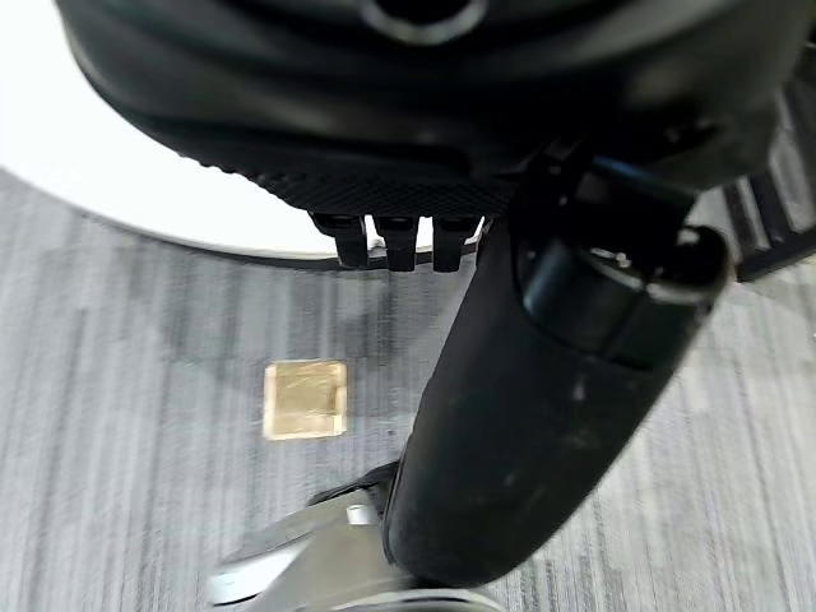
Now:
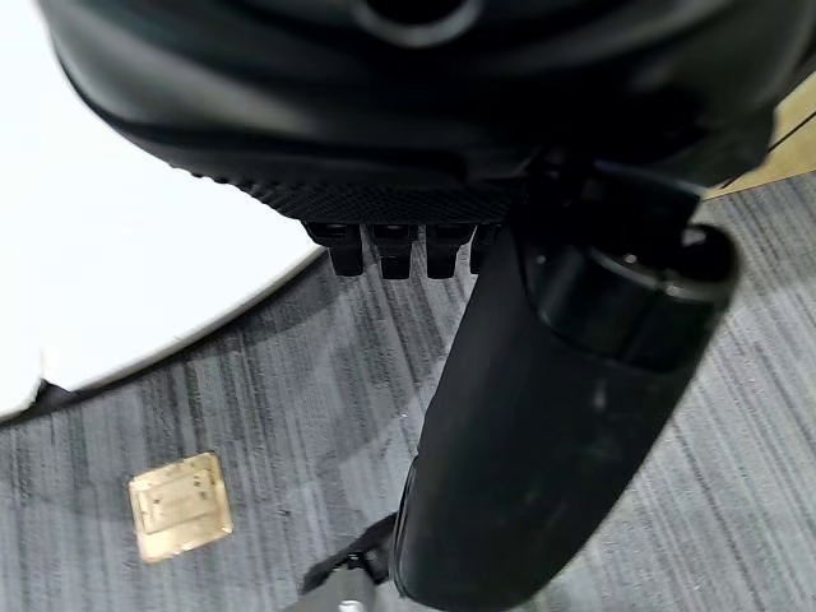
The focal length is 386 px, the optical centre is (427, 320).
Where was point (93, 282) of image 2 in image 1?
hidden
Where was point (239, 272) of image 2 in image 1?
hidden
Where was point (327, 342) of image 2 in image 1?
[457, 297]
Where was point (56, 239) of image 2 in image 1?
hidden
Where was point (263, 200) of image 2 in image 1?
on the gripper
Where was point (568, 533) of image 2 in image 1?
on the gripper
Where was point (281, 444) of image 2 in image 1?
[400, 373]
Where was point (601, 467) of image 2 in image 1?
on the gripper
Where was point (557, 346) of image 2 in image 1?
on the gripper
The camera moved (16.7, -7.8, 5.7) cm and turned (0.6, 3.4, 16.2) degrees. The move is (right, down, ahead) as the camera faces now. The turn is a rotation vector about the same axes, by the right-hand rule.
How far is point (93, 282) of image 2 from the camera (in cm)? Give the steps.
Match in image 1: hidden, so can't triangulate
Estimated depth ≈ 24.6 cm
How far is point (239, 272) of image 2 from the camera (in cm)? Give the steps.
Match in image 1: hidden, so can't triangulate
Estimated depth ≈ 25.6 cm
